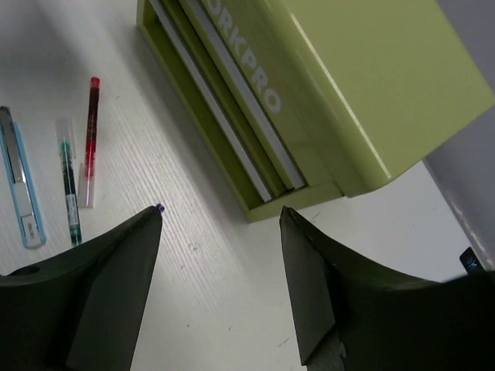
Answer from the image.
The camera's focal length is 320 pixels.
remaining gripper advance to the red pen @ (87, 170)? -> 13.1 cm.
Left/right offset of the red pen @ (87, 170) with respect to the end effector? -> Left: 14.4 cm.
